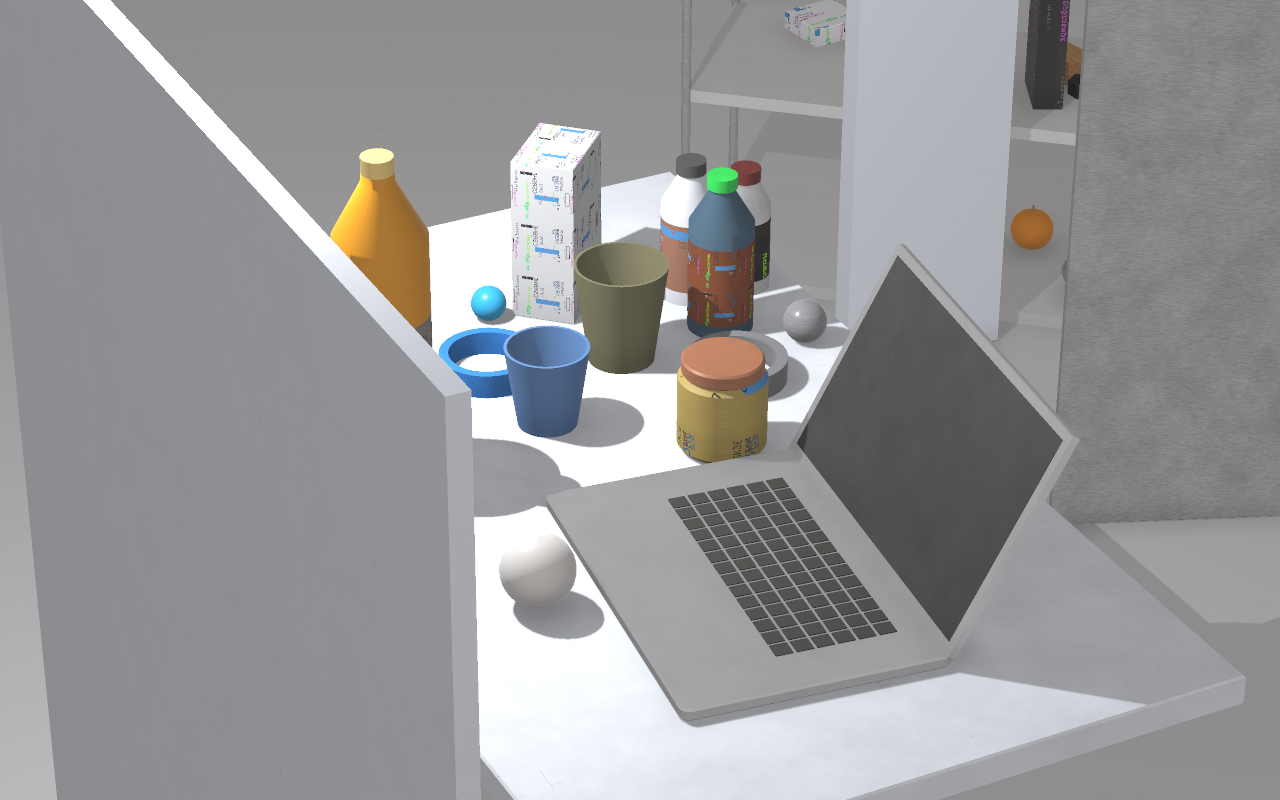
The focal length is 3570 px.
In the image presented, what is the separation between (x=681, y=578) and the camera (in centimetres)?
310.5

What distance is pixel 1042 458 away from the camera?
2961 millimetres

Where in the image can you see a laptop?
(821, 512)

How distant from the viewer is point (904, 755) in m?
2.903

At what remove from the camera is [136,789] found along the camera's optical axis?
138.02 inches

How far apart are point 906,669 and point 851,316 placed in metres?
1.807

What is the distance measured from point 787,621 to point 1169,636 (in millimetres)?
327

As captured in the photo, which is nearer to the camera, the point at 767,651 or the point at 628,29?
the point at 767,651

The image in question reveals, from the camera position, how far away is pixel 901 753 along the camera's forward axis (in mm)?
2905

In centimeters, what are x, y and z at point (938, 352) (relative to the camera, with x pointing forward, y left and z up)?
(312.7, -26.2, 4.2)

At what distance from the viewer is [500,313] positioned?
3510 millimetres

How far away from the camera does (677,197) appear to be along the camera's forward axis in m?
3.501

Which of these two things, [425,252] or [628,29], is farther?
[628,29]

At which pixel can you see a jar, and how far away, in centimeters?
(722, 400), 324.9 centimeters

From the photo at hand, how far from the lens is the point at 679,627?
9.973 ft

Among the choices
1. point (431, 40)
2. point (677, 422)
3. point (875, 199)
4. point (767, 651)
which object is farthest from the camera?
point (431, 40)

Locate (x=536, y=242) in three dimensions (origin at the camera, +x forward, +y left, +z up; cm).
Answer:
(348.2, 10.1, 15.4)

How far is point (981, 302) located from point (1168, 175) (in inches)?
25.09

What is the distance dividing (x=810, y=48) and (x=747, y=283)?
160.1 centimetres
